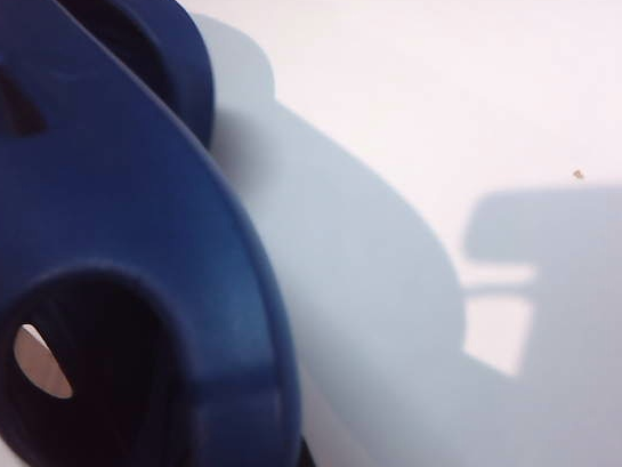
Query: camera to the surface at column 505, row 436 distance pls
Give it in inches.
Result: About 6.8 inches
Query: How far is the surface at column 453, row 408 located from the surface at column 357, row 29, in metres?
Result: About 0.164 metres
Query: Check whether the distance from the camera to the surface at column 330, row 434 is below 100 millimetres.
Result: No
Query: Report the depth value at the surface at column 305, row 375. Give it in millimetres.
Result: About 219 millimetres
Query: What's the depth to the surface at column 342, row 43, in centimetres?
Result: About 23.7 centimetres
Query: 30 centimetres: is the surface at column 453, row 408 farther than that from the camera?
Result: No
